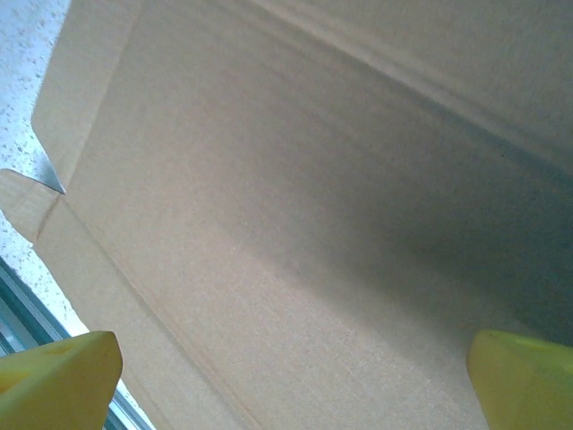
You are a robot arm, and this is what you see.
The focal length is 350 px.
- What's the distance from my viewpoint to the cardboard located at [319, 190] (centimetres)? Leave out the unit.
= 15.0
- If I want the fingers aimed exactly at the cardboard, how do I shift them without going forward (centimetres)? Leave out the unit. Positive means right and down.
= [1.2, -1.7]
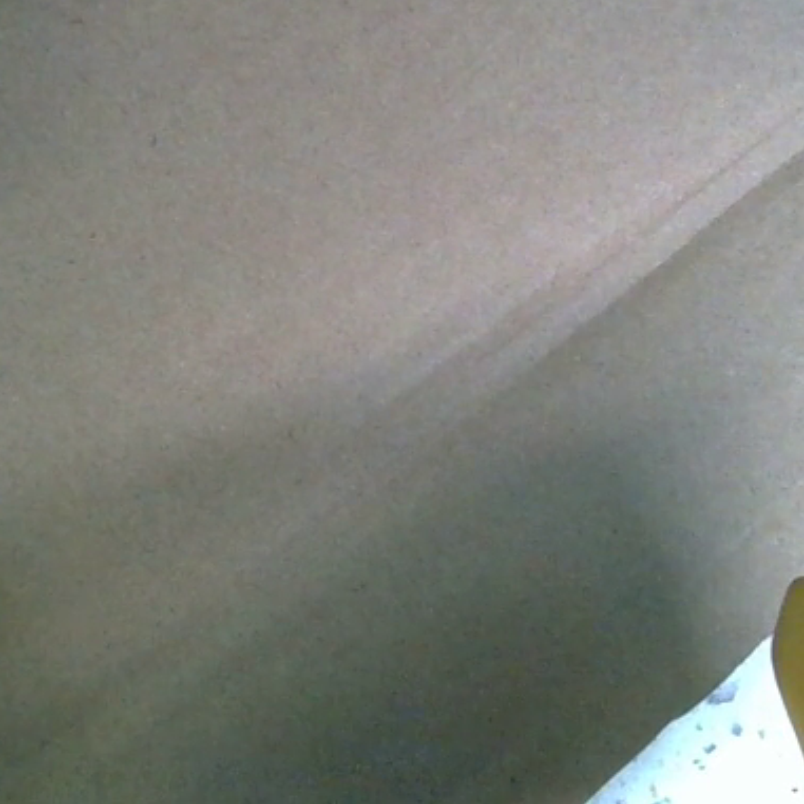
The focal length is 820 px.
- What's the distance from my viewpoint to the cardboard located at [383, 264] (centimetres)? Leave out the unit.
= 10.9
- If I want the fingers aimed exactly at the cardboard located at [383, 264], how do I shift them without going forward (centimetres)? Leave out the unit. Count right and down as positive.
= [0.2, -3.0]
